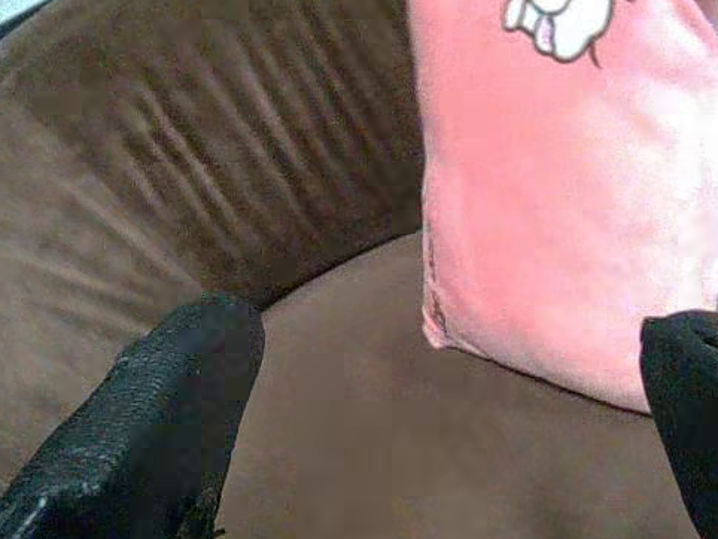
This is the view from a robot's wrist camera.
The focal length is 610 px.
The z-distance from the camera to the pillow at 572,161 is 382 mm.
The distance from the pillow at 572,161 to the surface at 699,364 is 324 mm.
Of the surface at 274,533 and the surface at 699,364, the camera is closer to the surface at 699,364.
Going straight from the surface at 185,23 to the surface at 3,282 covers 290 mm.
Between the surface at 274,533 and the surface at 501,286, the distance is 273 mm.
